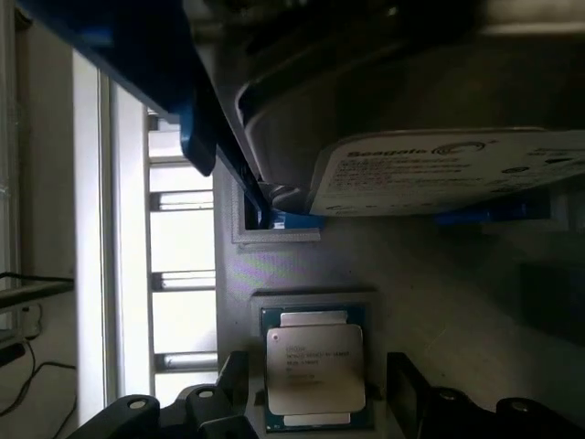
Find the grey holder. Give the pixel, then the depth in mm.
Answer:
(315, 299), 159 mm

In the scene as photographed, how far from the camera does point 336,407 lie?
15.0cm

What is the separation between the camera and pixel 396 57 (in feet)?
0.103

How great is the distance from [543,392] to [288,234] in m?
0.144

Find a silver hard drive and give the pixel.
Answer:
[438, 169]

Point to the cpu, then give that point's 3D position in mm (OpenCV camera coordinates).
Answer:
[314,370], at (10, 62, 151)

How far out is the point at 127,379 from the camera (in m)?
0.173

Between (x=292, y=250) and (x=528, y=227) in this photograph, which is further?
(x=292, y=250)

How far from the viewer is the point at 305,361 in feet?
0.497

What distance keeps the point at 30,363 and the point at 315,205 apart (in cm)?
118.9

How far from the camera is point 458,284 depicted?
16.7 centimetres

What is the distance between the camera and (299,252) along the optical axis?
167mm

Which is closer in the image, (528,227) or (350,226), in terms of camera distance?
(528,227)

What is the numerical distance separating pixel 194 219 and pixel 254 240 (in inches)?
2.24

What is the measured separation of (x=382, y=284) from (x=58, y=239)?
1.050 meters

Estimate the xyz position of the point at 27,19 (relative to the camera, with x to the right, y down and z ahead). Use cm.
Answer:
(-74.3, -57.3, 100.2)

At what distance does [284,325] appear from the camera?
0.508ft

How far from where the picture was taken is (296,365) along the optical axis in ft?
0.497

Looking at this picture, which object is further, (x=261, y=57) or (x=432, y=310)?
(x=432, y=310)

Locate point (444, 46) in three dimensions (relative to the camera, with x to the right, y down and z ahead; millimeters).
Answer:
(13, -15, 30)
